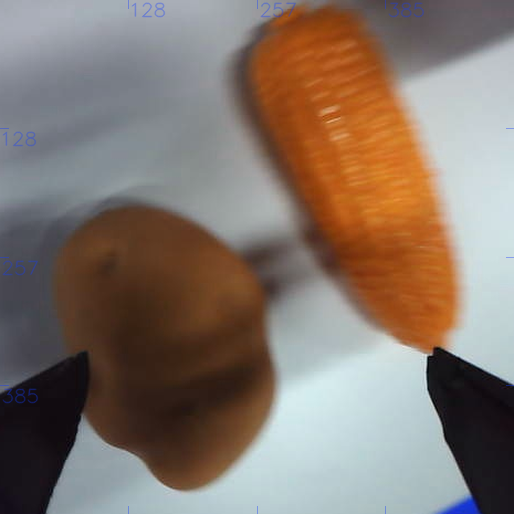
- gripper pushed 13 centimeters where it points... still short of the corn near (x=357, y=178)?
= no
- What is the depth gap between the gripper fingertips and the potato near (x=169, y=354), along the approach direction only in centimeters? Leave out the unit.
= 1.9
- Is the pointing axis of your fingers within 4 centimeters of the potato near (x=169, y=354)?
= yes
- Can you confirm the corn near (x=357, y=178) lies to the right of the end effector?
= yes
